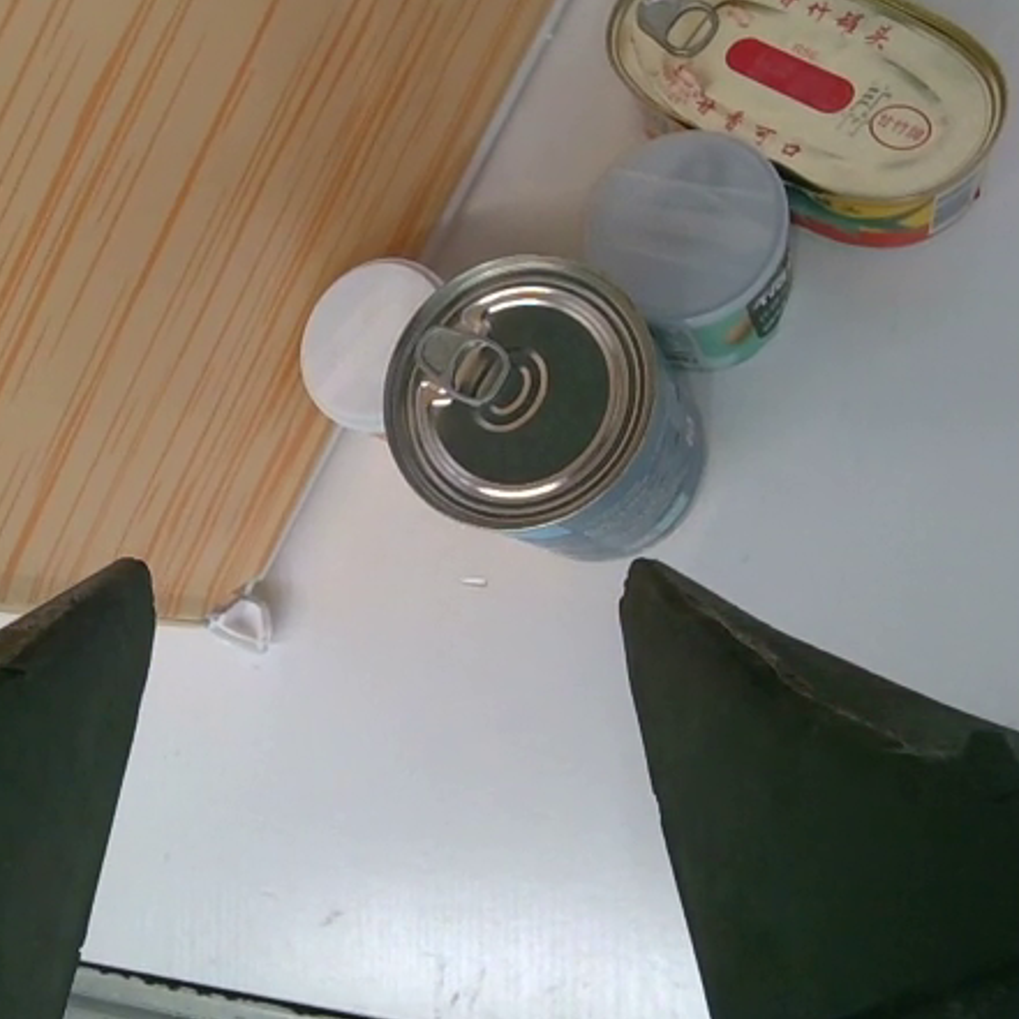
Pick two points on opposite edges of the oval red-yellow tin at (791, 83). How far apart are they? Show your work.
Actual span ≈ 14.6 cm
Edge pixels: (617, 1), (981, 173)
Span in the image = √((981 - 617)² + (173 - 1)²) = 403 px
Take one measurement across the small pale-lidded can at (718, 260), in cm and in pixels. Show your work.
Actual span ≈ 8.3 cm
Edge pixels: (629, 156), (775, 327)
Span in the image = √((775 - 629)² + (327 - 156)²) = 225 px
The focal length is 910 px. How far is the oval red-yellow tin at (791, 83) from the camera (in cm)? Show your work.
Distance = focal length × actual span / span in the image = 910 × 14.6 / 403 = 33.0 cm
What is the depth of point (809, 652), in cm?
10.2
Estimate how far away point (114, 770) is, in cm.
12.7
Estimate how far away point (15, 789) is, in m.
0.09
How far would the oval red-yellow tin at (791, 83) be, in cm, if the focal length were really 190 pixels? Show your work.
Distance = focal length × actual span / span in the image = 190 × 14.6 / 403 = 6.9 cm
